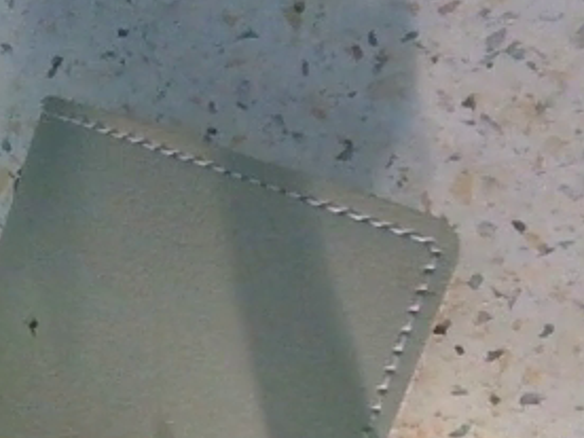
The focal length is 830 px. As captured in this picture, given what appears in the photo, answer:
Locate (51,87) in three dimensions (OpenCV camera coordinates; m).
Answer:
(-0.046, -0.025, 0.157)

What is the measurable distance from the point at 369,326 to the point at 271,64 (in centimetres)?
5.1

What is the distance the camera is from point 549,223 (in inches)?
5.12

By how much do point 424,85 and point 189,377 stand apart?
2.32 inches

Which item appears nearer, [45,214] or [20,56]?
[45,214]

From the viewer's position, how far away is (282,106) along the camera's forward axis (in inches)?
5.66

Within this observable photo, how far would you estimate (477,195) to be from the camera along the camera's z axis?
133 millimetres

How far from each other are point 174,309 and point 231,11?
0.06 meters

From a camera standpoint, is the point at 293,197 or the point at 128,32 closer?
the point at 293,197

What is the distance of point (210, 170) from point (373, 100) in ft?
0.10

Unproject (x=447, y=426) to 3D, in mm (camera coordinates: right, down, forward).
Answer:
(24, 33, 131)

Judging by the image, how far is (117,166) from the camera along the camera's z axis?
129 millimetres

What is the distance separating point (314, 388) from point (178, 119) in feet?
0.18

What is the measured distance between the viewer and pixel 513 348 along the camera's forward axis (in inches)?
5.10

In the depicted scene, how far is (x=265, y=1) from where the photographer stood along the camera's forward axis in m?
0.15

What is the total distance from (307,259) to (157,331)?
0.03 metres

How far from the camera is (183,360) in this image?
0.12 metres

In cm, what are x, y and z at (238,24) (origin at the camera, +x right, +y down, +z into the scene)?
(-1.0, -3.3, 14.7)

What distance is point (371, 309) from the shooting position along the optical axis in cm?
11.9

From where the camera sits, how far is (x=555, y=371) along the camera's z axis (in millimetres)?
127

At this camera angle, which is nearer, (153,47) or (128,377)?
(128,377)
